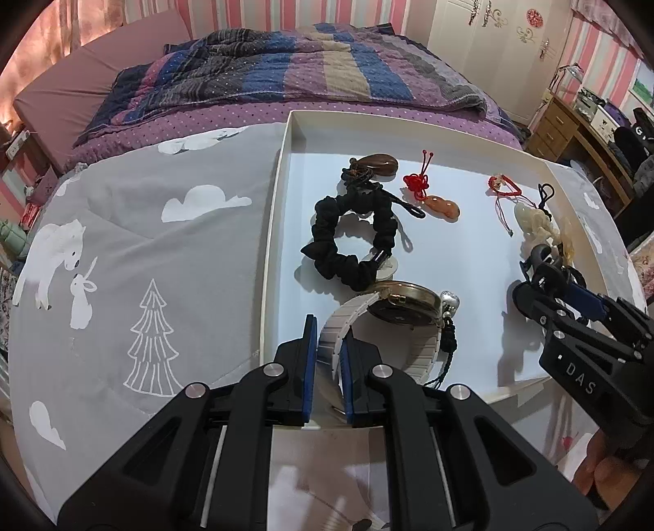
What's the distance to the black scrunchie located at <351, 241> from the camera position? No need to be exact.
Answer: about 17 cm
Is the surface at <131, 131> in excess of 40 cm from the lens?
Answer: yes
Of the two, the red-knotted amber gourd located at <440, 206> and the watch located at <403, 306>, which is closest to the camera?
Answer: the watch
